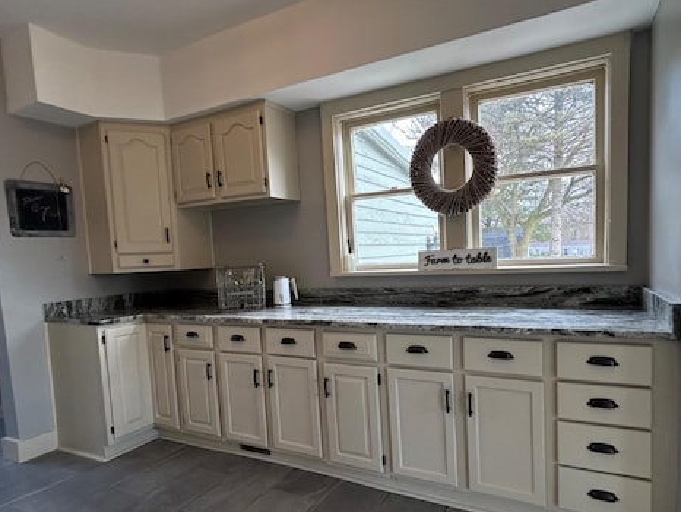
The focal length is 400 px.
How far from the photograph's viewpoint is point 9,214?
9.36ft

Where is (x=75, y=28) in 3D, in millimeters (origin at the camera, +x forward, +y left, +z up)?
(2701, 1533, 1326)

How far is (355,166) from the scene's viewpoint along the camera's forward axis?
2865 millimetres

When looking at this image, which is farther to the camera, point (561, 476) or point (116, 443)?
point (116, 443)

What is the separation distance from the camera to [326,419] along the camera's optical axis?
2188 millimetres

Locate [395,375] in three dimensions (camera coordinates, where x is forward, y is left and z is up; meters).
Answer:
(1.96, -0.28, -0.60)

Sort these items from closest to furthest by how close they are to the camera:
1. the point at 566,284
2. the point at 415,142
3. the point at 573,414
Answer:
the point at 573,414 < the point at 566,284 < the point at 415,142

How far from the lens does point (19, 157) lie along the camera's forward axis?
116 inches

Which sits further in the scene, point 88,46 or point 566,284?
point 88,46

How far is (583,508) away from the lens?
4.89 ft

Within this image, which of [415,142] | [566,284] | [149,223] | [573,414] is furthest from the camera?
[149,223]

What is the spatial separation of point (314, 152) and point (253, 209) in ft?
2.27

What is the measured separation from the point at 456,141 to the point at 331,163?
897 mm

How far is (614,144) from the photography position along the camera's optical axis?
1.92 metres

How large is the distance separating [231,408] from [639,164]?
2668 mm

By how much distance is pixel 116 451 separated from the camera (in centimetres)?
276

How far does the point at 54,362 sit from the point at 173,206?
1.32 m

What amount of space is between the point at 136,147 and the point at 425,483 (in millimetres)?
2915

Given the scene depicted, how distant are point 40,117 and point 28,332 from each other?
1.41 metres

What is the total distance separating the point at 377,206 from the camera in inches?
109

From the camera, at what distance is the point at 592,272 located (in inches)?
78.5

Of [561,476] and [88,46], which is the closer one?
[561,476]

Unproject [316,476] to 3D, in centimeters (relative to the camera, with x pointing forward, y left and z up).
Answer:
(225, 12, -125)
